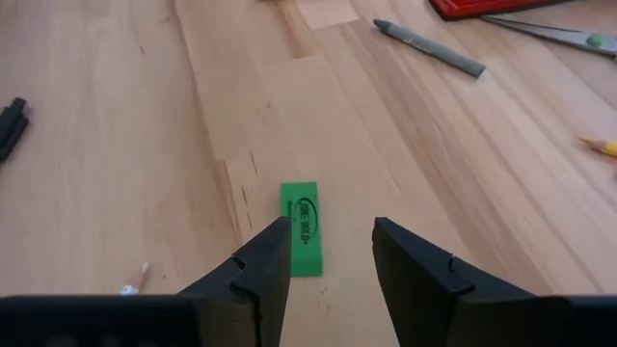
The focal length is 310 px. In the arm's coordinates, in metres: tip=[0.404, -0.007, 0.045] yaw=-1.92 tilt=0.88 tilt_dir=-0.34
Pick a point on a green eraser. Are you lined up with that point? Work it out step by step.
Green eraser: at (301, 228)
Where the gripper would land if lowered vertically: (327, 266)
Offset right in the picture ~ -0.014 m
Offset up in the picture ~ 0.017 m
Picture right, in the arm's axes = (cos(yaw), sin(yaw)) = (cos(-1.92), sin(-1.92)) = (-0.342, -0.940)
Picture up, in the arm's axes = (-sin(yaw), cos(yaw)) = (0.940, -0.342)
Move = offset right * picture right + offset up * picture up = -0.014 * (-0.342, -0.940) + 0.017 * (0.940, -0.342) = (0.021, 0.007) m
Goal = tip + move = (0.404, -0.007) + (0.021, 0.007) = (0.425, 0.000) m
Length of the move = sqrt(0.021**2 + 0.007**2) = 0.022 m
Lined up (within 0.02 m)? 0.022 >= 0.02, so no
